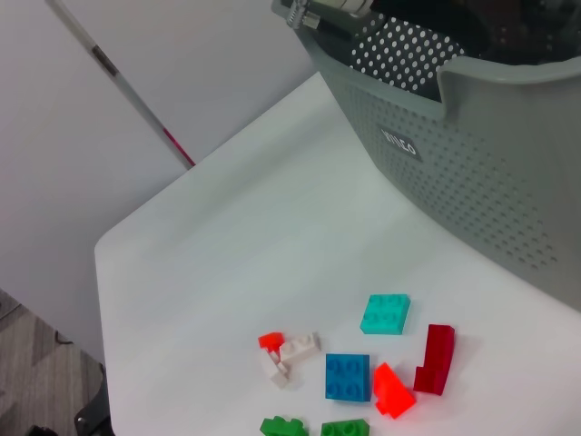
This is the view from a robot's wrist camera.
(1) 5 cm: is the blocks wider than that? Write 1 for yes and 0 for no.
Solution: 0
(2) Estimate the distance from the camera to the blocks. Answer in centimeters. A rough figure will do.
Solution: 38 cm
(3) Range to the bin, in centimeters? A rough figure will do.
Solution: 30 cm
